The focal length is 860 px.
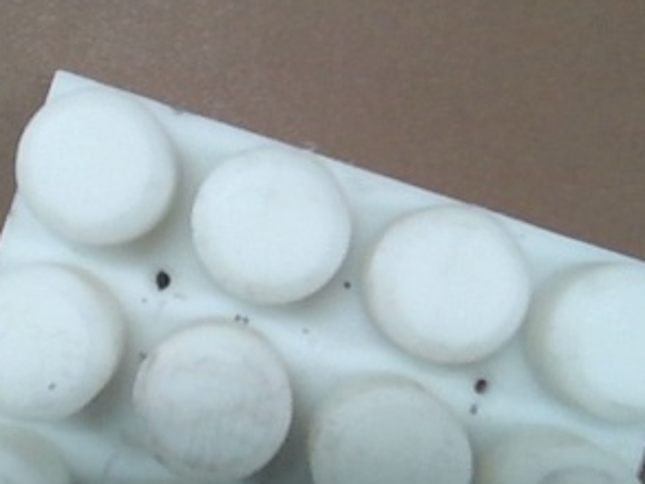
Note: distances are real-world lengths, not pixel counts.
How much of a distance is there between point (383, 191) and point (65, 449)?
0.243 feet

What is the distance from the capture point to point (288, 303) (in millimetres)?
154

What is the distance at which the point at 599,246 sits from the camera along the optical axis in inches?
6.93

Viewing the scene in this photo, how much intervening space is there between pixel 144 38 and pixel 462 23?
64 millimetres

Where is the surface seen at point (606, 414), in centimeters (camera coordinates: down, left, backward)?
(2.9, -4.8, -15.2)

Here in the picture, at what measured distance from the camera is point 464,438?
0.147m

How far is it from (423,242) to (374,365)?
0.025 meters

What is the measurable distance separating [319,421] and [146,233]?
0.045 meters

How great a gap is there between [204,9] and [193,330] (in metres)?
0.068

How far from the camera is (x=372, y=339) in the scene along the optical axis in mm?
155

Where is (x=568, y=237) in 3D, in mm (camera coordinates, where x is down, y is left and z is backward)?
(-1, -45, -163)

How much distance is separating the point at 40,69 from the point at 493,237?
94 mm

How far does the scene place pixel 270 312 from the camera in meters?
0.153

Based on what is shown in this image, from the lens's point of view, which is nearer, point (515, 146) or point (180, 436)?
point (180, 436)

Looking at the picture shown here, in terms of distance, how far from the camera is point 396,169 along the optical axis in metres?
0.173

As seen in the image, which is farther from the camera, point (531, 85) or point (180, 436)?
point (531, 85)

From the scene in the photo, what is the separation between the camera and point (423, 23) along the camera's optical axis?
0.174m

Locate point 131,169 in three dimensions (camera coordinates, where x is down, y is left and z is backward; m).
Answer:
(-0.012, 0.032, -0.140)

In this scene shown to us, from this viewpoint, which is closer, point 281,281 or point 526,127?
point 281,281

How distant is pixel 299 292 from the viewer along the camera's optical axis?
144mm

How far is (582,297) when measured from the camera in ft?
0.495
